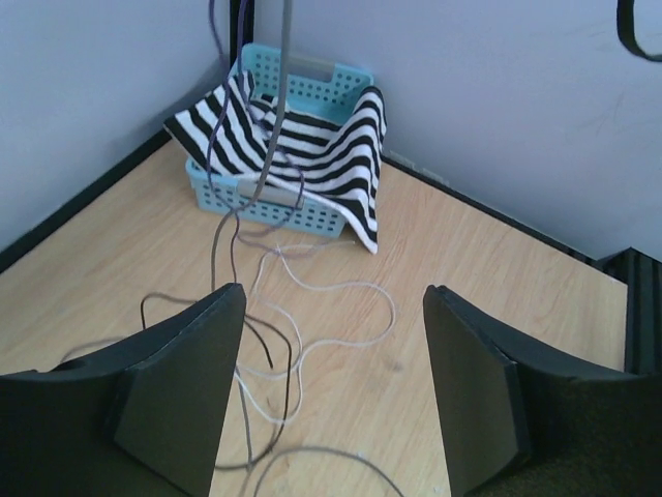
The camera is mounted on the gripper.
Input: What's the distance to the spot at (283, 456) from the camera position? Tell me briefly.
Output: 393 millimetres from the camera.
Input: which one is more distant the spot at (227, 200) or the spot at (440, 297)
Tell me briefly.
Output: The spot at (227, 200) is farther.
Input: the spot at (299, 320) or the spot at (284, 115) nearer to camera
Tell me briefly.
Output: The spot at (299, 320), it seems.
Input: Please report the distance between the lens and the spot at (365, 205). Tell me briefly.
Output: 500 millimetres.
Input: Depth reading at the spot at (159, 64)? Tell me briefly.
Output: It's 560 millimetres away.
